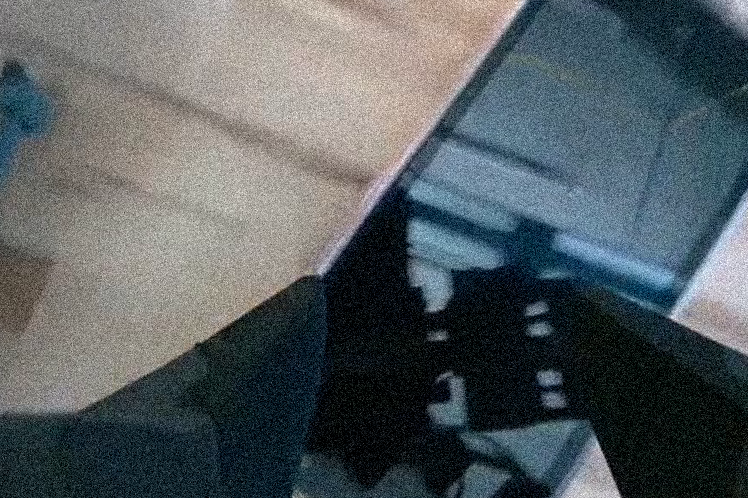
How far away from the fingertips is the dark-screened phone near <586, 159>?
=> 5.7 centimetres
